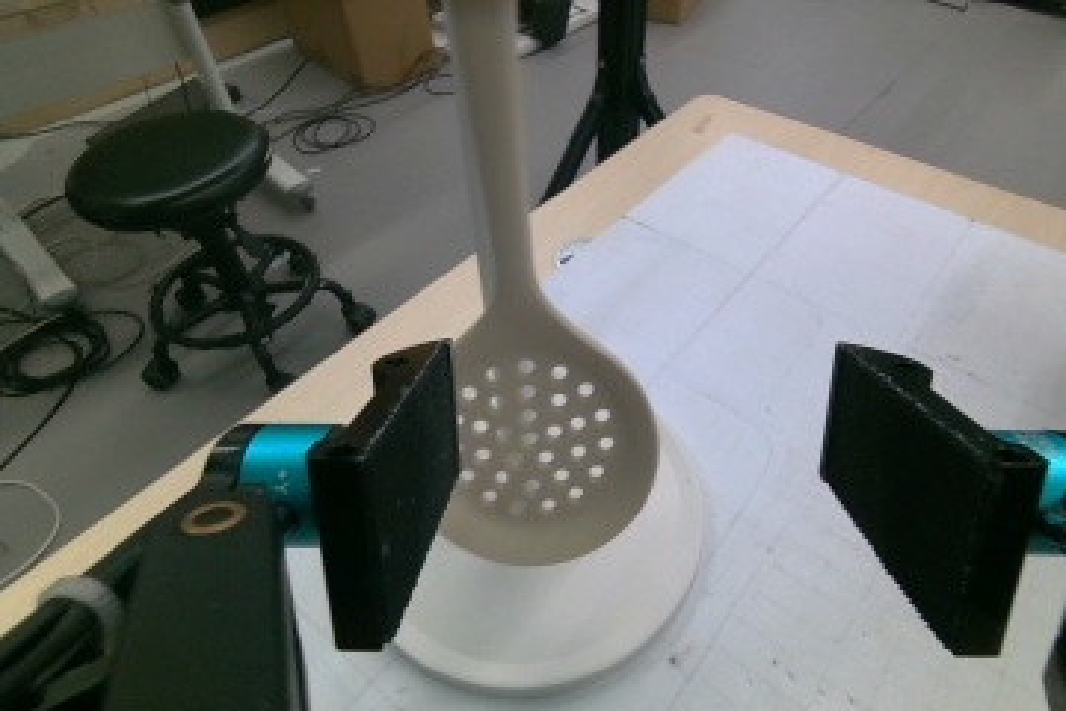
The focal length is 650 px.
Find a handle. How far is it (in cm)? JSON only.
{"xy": [498, 72], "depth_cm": 19.0}
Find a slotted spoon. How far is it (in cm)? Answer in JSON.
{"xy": [555, 419], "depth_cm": 25.4}
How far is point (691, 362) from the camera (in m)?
0.470
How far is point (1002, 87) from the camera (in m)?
2.119
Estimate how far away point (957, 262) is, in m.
0.545
